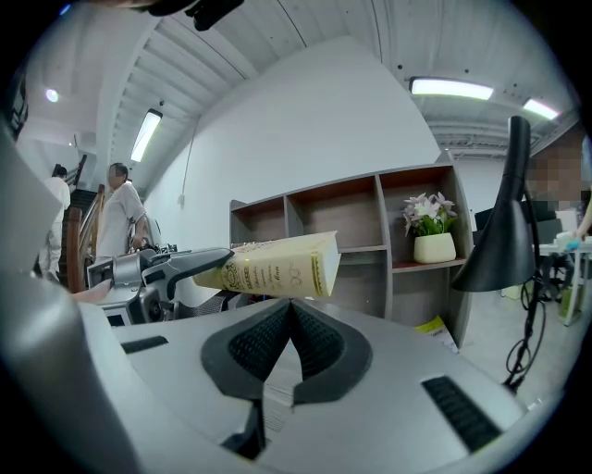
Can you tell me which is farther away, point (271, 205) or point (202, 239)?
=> Point (202, 239)
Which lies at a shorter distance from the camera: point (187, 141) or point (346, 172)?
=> Point (346, 172)
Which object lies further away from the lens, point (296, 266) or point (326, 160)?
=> Point (326, 160)
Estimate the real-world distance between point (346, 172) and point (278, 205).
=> Approximately 0.315 meters
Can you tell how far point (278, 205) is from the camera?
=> Approximately 0.592 meters
